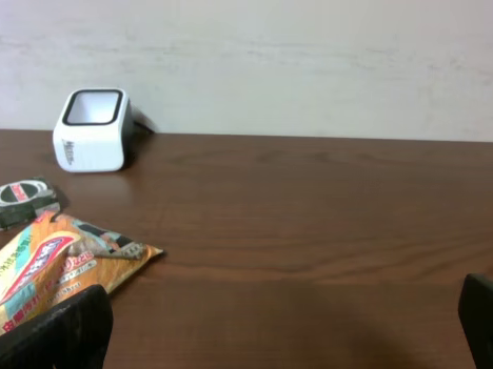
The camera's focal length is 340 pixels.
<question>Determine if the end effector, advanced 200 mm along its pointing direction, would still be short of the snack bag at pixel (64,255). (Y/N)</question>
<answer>N</answer>
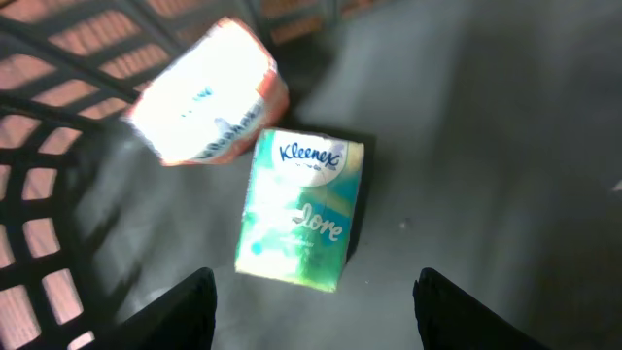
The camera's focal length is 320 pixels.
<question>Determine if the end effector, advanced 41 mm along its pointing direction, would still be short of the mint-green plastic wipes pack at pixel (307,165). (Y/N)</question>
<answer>Y</answer>
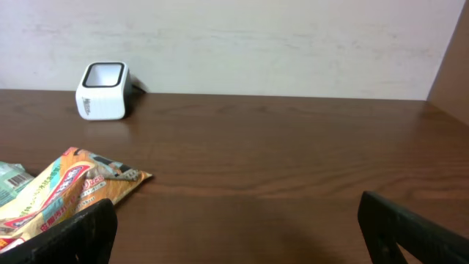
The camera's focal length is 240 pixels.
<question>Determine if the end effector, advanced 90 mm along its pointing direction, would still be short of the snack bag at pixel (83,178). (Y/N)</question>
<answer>Y</answer>
